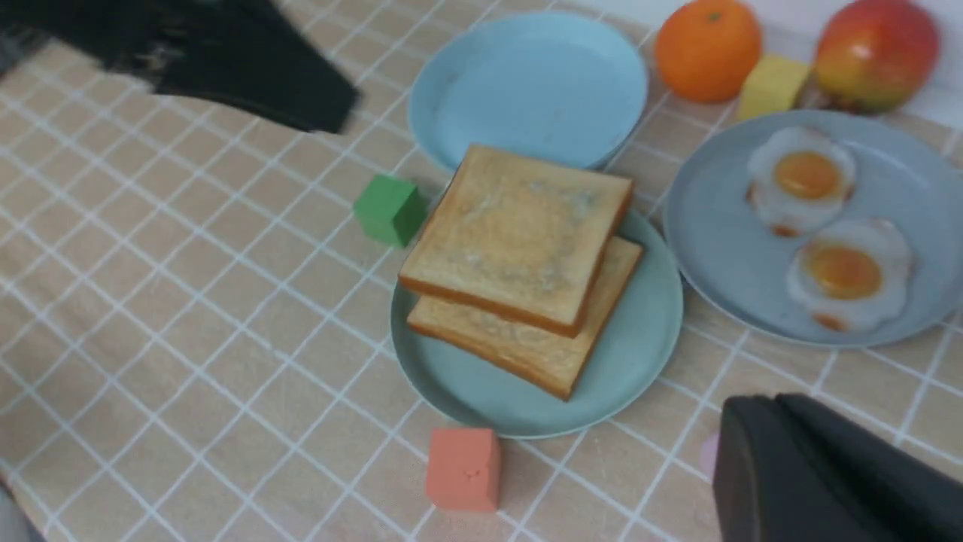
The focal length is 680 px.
Question: How wide must the gripper open to fit around the orange block?
Answer: 4.0 centimetres.

Question: So how far away from us is the orange block in this picture?
Answer: 37.3 centimetres.

